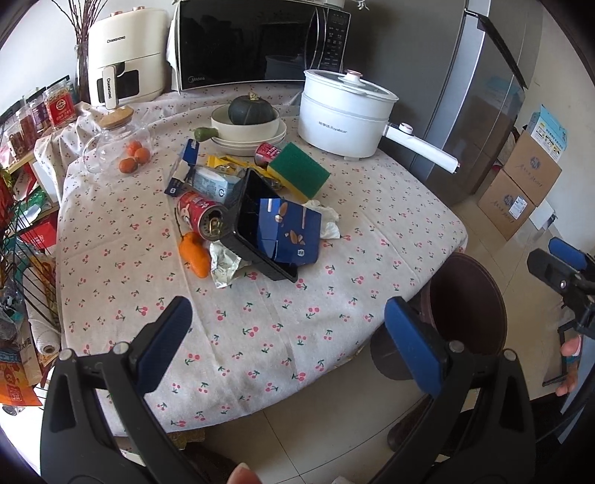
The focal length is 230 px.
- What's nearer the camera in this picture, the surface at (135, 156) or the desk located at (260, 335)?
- The desk located at (260, 335).
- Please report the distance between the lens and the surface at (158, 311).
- Approximately 0.241 metres.
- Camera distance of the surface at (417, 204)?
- Approximately 0.438 metres.
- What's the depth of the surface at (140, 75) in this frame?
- Approximately 0.394 metres.
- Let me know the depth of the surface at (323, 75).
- Approximately 0.457 metres.
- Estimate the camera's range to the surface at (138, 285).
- Approximately 0.257 metres.
